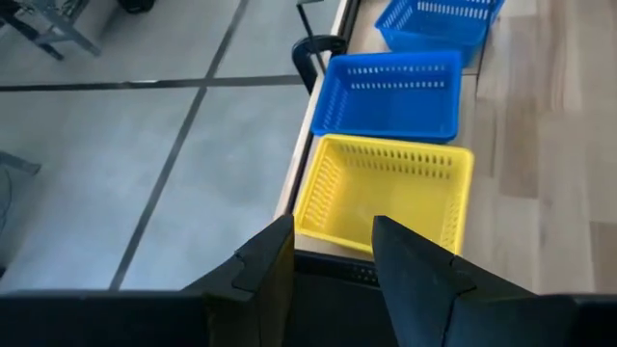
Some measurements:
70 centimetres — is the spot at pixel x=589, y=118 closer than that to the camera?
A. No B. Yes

B

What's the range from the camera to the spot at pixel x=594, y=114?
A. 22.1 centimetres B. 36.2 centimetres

B

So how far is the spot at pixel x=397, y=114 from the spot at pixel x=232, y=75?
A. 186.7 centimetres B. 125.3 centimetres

A

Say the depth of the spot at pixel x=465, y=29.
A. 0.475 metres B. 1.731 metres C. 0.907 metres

A

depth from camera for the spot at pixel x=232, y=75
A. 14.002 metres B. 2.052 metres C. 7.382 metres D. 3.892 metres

B

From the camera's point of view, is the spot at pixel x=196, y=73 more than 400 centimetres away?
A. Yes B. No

B

